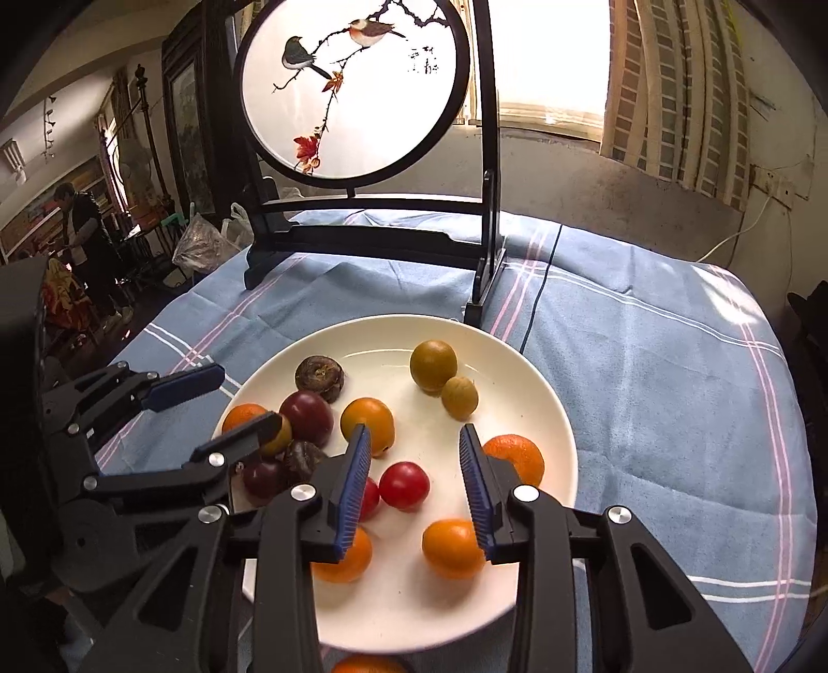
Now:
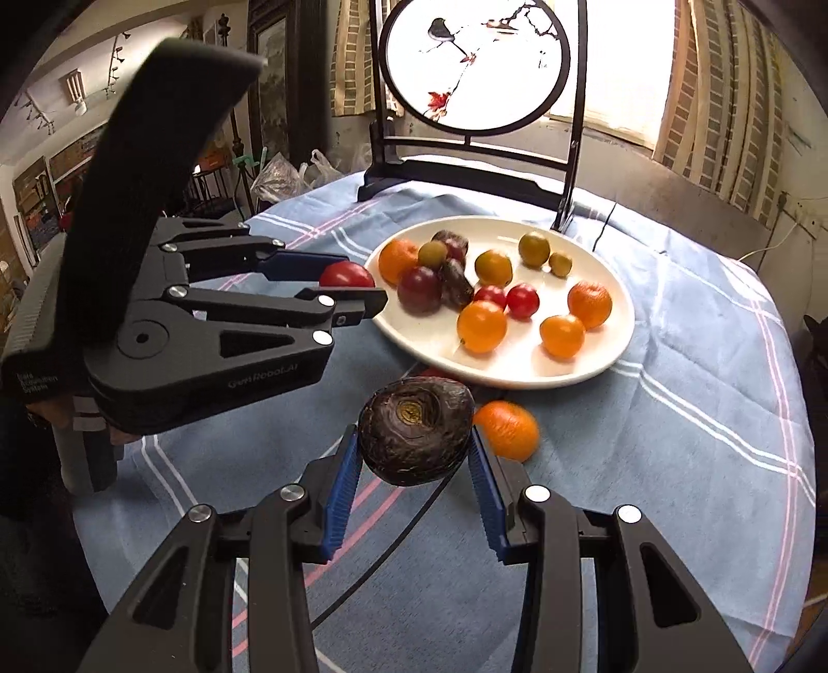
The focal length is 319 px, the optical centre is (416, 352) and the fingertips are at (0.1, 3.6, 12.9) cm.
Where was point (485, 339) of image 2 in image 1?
[341, 575]
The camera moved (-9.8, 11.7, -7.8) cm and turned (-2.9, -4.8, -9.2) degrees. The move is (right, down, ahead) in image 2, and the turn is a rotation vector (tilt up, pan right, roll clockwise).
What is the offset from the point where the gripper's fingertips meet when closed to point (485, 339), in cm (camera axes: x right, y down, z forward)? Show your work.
Match in image 1: (341, 575)
Lens distortion: too large to triangulate
Estimated depth ≈ 22.8 cm
Right of the camera ≈ 5.1 cm
Down from the camera ≈ -1.0 cm
Offset = (right, down, depth) − fingertips = (5.1, -1.0, 22.8) − (0.1, 3.6, 12.9) = (5.0, -4.6, 9.9) cm
Between the fingers? no
